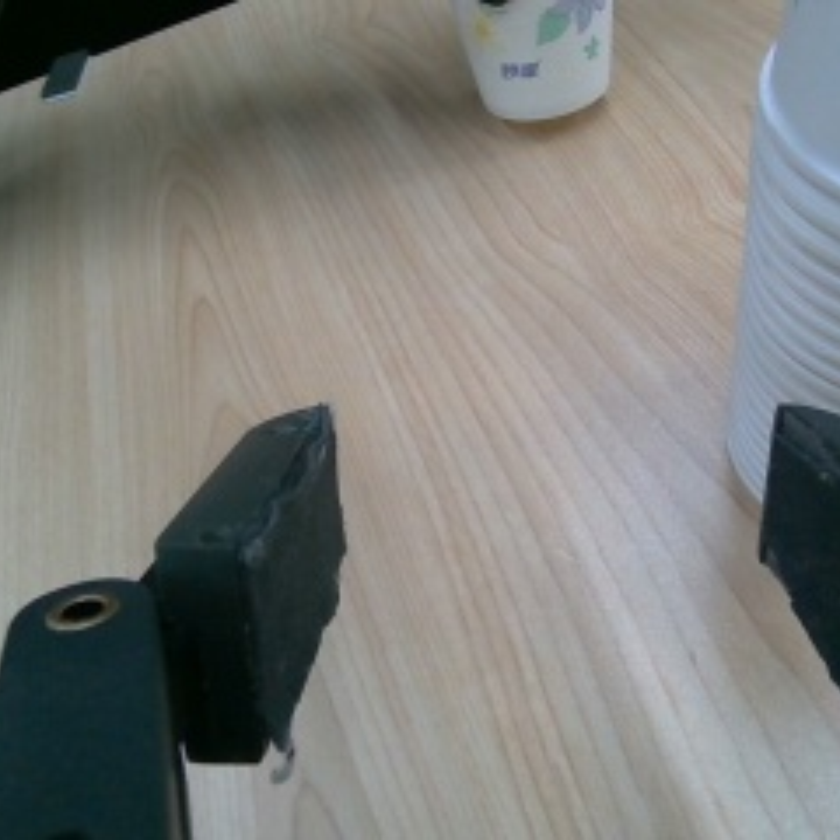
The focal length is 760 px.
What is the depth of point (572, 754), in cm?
16.8
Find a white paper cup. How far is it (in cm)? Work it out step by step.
Location: (537, 43)
Endpoints: (470, 61), (610, 61)
Apparent span = 610 - 470 = 140 px
Actual span ~ 5.5 cm
Depth = focal length * actual span / apparent span = 760 * 5.5 / 140 = 29.9 cm
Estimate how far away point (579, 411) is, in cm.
22.5
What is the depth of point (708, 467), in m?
0.20
